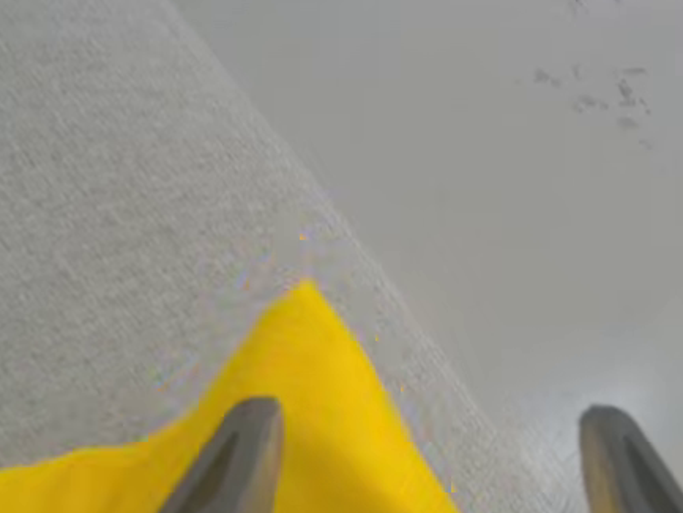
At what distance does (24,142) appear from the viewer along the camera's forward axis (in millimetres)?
279

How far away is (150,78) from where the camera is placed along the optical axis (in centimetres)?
31.3

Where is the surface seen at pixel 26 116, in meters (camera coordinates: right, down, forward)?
(-0.109, -0.048, 0.286)

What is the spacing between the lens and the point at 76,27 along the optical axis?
31.7 cm

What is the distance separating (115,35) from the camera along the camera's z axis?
1.052 feet

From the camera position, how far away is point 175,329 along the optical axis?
0.836 ft

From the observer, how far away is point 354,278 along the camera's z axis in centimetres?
28.7

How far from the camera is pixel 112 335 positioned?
24.7 centimetres

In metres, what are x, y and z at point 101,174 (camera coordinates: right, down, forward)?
(-0.082, -0.028, 0.282)

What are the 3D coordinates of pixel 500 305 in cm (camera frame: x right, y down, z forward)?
(10.7, 3.2, 51.4)

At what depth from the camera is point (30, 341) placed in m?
0.24

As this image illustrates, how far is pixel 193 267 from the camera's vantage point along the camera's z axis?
0.27 metres
